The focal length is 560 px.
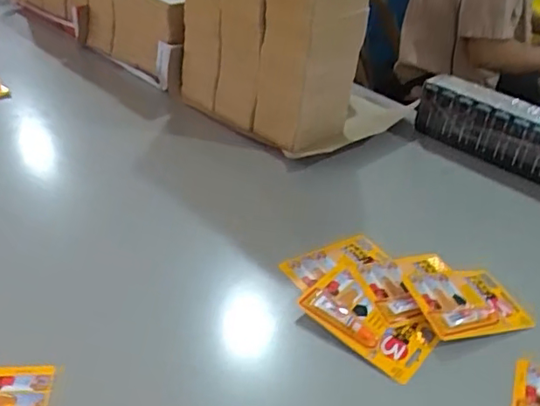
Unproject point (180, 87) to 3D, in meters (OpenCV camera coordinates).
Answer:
(-0.193, -0.247, 1.204)

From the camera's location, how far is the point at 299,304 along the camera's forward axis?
71.1 cm

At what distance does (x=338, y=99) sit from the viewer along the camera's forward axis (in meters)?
0.97

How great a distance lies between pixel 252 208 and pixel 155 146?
0.23 m

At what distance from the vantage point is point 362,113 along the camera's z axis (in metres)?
1.24

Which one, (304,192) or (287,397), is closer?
(287,397)

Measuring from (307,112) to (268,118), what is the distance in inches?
4.03

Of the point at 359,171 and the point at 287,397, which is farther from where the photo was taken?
the point at 359,171

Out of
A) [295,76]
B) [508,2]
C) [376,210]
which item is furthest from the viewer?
[508,2]

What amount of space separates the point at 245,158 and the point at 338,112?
191 mm

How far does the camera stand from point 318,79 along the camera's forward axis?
93.7cm

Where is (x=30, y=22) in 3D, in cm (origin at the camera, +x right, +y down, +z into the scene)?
(-63.2, -47.5, 147.5)

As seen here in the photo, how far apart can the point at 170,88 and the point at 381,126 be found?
1.537 ft

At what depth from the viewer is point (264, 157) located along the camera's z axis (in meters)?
1.04

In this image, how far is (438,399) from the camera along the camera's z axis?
633mm

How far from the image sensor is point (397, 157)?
3.483ft

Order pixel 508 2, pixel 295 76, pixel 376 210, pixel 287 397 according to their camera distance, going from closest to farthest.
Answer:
1. pixel 287 397
2. pixel 295 76
3. pixel 376 210
4. pixel 508 2

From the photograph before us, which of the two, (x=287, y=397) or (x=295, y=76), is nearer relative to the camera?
(x=287, y=397)

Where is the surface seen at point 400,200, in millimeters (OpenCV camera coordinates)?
(248, -4, 1065)

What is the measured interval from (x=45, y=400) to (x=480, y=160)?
858 mm

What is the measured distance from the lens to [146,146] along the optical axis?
3.720 feet

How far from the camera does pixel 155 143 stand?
1120 mm

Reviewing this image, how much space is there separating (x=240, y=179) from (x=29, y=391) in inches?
23.25
